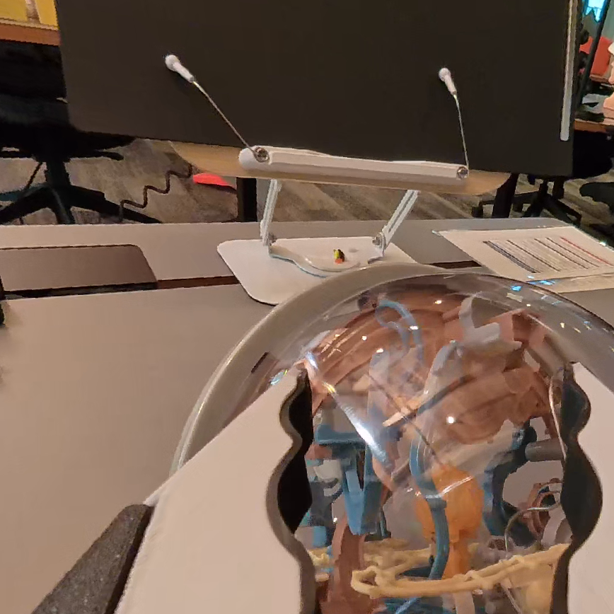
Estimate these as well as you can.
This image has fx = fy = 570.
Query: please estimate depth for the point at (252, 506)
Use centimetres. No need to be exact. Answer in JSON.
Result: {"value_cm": 9}
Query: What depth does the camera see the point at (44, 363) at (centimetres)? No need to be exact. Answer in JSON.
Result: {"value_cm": 49}
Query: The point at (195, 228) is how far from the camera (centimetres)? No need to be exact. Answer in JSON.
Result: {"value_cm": 78}
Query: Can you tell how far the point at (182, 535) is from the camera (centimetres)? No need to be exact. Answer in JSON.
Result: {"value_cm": 9}
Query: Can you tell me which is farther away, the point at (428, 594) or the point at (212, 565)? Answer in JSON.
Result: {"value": "point at (428, 594)"}
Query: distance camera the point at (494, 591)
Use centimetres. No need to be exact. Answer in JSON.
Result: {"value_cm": 13}
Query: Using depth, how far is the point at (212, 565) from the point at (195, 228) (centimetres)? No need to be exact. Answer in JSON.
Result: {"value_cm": 71}
